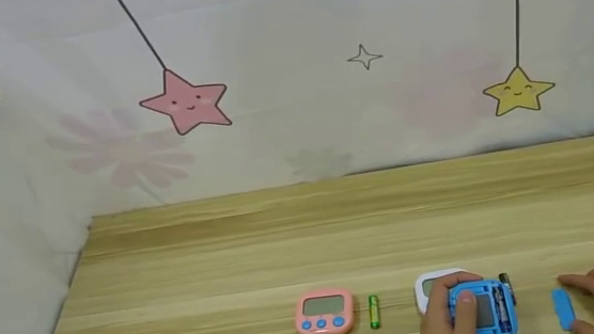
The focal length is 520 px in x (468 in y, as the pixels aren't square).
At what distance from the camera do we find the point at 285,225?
2.357 feet

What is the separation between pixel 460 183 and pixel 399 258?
5.72 inches

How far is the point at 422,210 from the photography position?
0.67 metres

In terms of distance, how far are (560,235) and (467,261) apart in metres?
0.12

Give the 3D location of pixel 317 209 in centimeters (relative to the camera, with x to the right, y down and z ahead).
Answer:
(3.0, 6.6, 72.3)

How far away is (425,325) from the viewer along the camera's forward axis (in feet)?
1.63

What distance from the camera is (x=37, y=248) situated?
0.74 metres

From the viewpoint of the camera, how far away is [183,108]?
0.65 meters

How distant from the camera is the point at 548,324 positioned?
20.64 inches

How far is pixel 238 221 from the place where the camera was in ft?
2.46

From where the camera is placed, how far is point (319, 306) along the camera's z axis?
0.61 meters

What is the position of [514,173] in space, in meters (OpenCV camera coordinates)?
(0.290, 0.010, 0.662)

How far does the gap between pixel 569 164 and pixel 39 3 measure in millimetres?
634

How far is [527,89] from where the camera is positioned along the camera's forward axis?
0.64 meters

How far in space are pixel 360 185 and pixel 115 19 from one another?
1.205 ft

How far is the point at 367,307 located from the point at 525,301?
18.1 centimetres

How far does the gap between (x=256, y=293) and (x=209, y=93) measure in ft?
0.90

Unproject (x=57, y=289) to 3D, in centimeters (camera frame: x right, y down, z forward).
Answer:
(-31.2, 18.2, 74.5)
